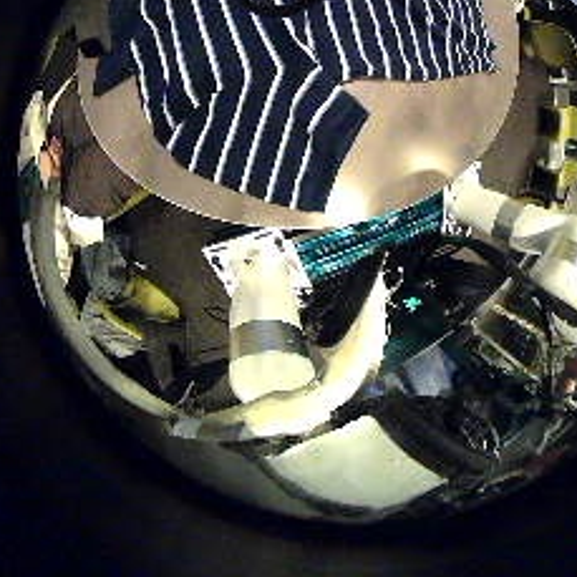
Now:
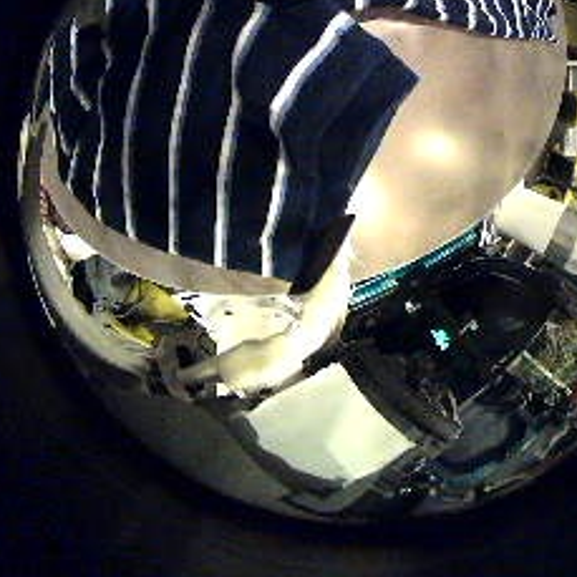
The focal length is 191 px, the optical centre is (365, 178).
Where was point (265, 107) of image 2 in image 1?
[306, 125]
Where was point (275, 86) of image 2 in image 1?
[311, 118]
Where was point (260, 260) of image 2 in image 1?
[292, 199]
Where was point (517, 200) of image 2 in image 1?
[468, 193]
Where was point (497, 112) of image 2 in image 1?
[432, 128]
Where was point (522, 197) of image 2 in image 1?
[474, 191]
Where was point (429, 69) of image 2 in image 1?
[380, 108]
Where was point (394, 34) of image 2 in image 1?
[361, 89]
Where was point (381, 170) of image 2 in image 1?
[355, 158]
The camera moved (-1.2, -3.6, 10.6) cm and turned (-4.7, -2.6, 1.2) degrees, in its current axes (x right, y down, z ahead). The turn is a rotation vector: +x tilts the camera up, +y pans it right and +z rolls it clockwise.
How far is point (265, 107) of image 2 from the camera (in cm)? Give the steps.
Match in image 1: (306, 125)
Lens distortion: too large to triangulate
Estimated depth ≈ 6.3 cm
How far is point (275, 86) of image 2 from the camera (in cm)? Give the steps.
Match in image 1: (311, 118)
Lens distortion: too large to triangulate
Estimated depth ≈ 6.0 cm
